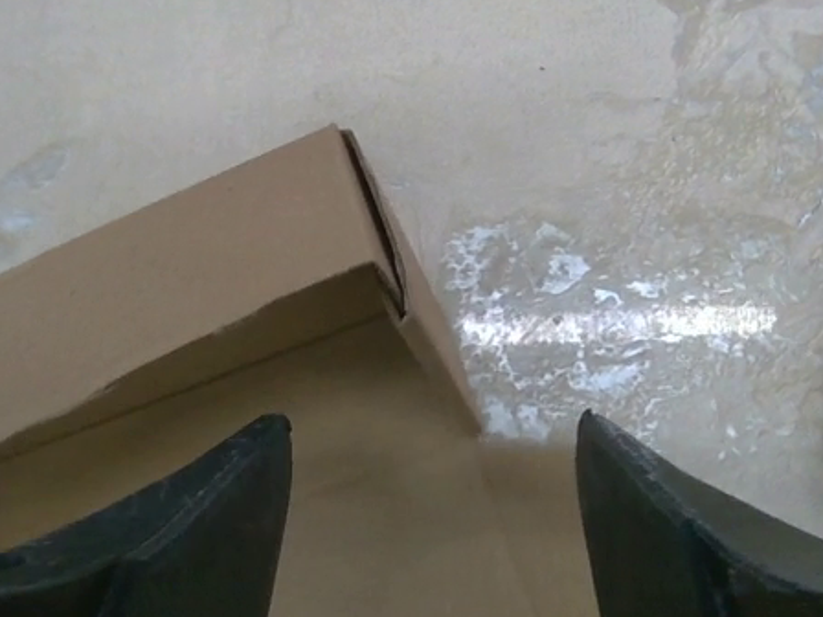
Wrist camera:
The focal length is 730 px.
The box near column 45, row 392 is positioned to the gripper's left.
